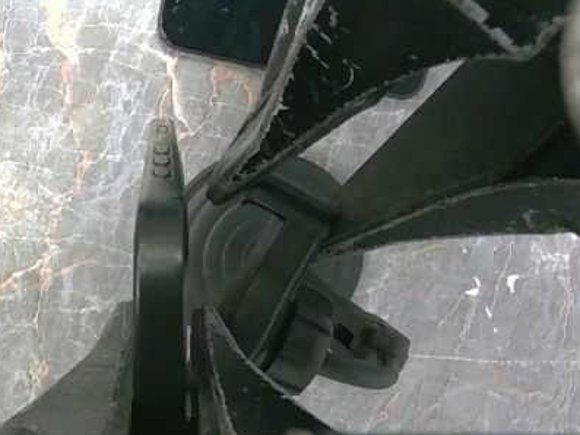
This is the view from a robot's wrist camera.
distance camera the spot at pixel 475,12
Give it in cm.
7.0
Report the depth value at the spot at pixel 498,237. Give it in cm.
39.9
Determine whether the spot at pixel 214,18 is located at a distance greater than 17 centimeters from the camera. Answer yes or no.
yes
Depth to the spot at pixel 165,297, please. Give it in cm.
8.4
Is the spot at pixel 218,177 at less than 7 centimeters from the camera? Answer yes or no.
no
